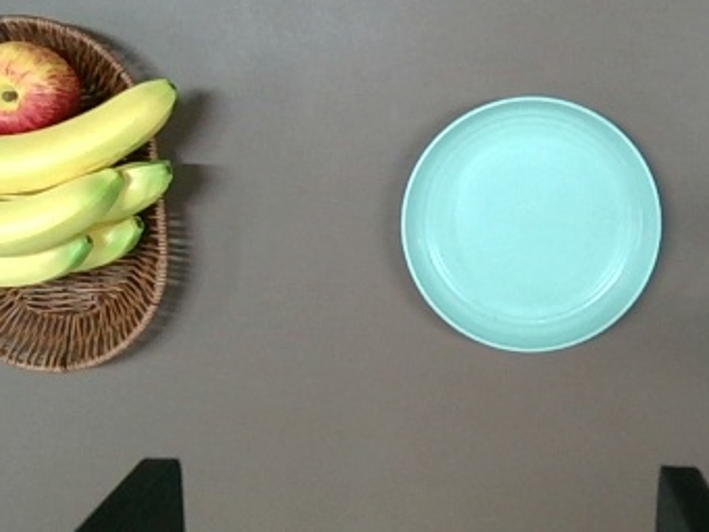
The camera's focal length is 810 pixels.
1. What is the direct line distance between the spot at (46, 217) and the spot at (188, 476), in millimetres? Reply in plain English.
Close to 264 mm.
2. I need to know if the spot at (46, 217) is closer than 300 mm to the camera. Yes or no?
no
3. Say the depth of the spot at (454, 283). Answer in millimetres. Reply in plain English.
Roughly 642 mm.
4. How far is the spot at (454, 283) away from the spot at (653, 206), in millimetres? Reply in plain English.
Roughly 167 mm in a straight line.
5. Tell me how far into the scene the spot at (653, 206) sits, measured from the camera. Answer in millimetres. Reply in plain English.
Roughly 588 mm.
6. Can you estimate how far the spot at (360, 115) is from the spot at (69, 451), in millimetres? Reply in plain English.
About 386 mm, straight-line.
